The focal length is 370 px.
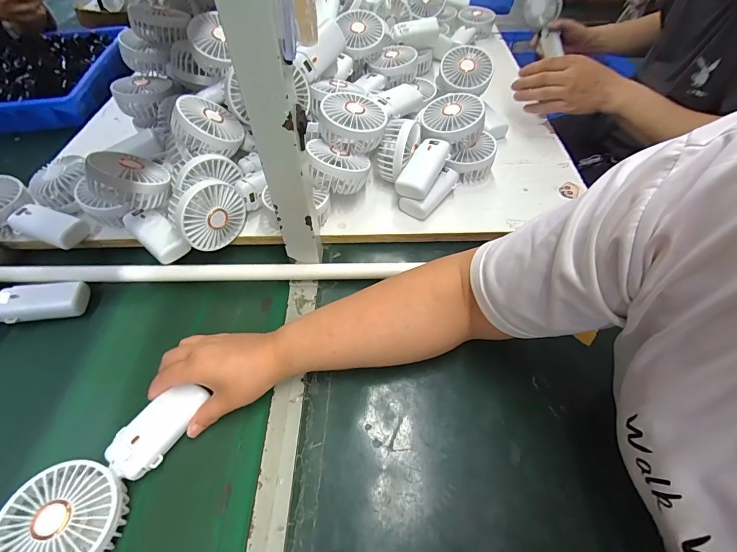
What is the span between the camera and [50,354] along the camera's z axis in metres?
0.440

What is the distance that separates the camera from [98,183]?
16.98 inches

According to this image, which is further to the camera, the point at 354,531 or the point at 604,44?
the point at 604,44

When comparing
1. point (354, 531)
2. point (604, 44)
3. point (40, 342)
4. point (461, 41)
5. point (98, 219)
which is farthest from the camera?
point (604, 44)

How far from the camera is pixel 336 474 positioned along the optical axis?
341 mm

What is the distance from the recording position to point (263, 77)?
292 mm

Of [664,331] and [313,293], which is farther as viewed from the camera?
[313,293]

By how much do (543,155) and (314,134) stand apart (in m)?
0.365

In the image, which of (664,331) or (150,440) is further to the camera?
(150,440)

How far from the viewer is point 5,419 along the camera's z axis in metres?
0.402

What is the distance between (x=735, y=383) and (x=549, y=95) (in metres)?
0.533

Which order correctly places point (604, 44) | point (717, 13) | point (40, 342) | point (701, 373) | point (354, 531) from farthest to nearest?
point (604, 44)
point (717, 13)
point (40, 342)
point (354, 531)
point (701, 373)

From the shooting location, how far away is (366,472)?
1.122 ft

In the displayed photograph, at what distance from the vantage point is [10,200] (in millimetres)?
498

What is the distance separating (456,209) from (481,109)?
0.464 feet

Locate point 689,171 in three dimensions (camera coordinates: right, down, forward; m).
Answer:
(0.176, -0.057, 0.204)

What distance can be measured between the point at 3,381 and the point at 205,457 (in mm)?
266

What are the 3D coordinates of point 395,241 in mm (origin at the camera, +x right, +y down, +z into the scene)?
(37, -47, 511)

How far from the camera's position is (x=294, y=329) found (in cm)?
38.3

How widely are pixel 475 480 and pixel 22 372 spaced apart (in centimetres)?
50.7

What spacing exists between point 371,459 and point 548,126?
0.619 metres

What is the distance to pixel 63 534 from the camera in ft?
0.962

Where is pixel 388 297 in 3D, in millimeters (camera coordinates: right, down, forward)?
(21, 22, 374)
